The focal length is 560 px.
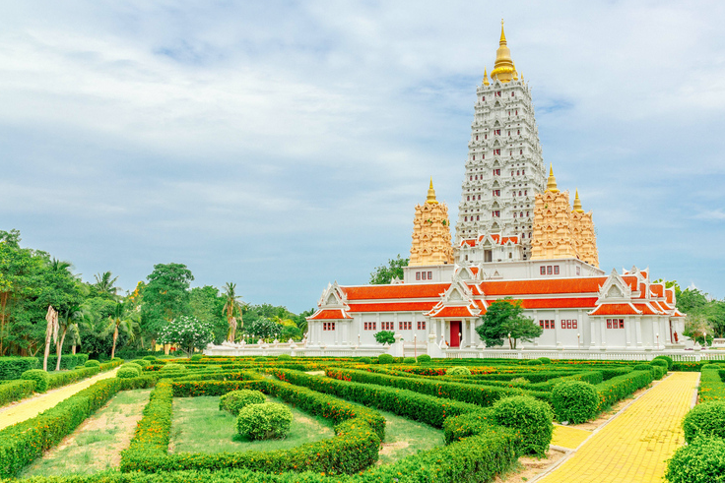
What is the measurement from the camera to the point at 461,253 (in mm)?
77362

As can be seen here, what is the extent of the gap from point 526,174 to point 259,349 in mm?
44637

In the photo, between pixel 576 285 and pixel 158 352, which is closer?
pixel 576 285

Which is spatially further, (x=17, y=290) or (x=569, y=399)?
(x=17, y=290)

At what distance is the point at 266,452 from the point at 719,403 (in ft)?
32.1

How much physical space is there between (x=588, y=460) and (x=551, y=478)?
201cm

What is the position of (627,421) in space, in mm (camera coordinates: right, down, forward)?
(8558, 5810, 18010)

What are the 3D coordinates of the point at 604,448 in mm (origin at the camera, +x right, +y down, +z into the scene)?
(6160, 5268, 14235)

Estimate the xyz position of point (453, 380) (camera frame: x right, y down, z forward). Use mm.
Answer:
(3794, 5778, 23287)

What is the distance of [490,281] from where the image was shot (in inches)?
2475

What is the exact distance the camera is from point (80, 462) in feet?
43.4

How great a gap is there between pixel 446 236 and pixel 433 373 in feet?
160

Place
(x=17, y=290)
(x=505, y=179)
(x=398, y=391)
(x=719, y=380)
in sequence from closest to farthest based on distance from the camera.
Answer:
(x=398, y=391) < (x=719, y=380) < (x=17, y=290) < (x=505, y=179)

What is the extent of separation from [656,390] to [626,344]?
25320mm

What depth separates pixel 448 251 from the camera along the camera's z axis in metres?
77.7

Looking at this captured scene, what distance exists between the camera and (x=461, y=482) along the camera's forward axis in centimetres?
1001

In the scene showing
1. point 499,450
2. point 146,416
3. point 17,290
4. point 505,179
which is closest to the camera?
point 499,450

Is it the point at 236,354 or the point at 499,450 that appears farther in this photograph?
the point at 236,354

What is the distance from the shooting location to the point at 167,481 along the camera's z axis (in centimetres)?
910

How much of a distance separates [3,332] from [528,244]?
6174 cm

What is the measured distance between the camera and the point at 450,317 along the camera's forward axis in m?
55.6

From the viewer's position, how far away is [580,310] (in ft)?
178

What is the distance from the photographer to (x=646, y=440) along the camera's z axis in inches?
595
